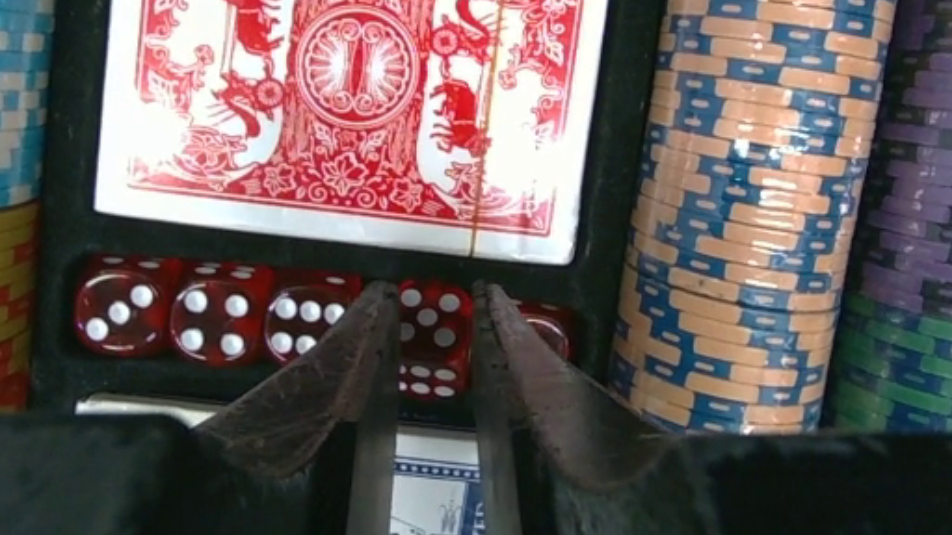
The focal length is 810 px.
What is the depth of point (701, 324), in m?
0.139
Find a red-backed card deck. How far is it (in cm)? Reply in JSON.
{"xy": [357, 28], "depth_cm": 14.7}
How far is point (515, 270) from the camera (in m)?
0.156
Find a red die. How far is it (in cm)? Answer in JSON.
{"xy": [127, 285], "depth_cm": 15.1}
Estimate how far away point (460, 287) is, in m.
0.156
